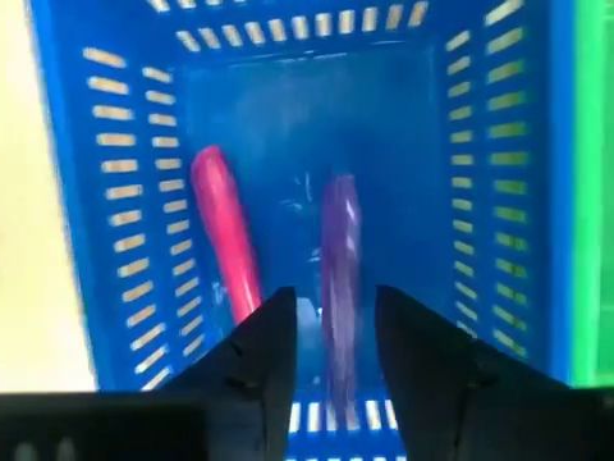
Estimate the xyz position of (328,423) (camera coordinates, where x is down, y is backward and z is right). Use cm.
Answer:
(6.7, -14.4, 0.7)

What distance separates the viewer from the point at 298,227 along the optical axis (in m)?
0.148

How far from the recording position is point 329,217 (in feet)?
0.474

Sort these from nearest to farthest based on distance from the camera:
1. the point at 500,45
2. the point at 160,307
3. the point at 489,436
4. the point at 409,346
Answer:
the point at 489,436
the point at 409,346
the point at 500,45
the point at 160,307

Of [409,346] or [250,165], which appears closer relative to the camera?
[409,346]

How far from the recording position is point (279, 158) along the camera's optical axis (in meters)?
0.145

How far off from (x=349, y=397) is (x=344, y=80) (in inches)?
4.38

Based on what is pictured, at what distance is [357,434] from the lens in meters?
0.138

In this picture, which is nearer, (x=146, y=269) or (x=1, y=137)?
(x=146, y=269)

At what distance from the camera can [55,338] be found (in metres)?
0.160

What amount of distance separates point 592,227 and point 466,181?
0.174 feet

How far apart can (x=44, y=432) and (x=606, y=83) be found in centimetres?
16.9

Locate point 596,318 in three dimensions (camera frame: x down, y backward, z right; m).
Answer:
(0.031, -0.148, 0.102)

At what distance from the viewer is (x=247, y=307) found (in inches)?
5.73

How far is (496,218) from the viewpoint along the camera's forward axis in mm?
113

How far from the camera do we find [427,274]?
0.484 feet

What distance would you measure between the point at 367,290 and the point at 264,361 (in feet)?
0.290

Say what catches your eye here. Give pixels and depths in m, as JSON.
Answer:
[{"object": "pink marker", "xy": [225, 243], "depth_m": 0.142}, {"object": "purple marker", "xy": [340, 243], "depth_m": 0.144}]
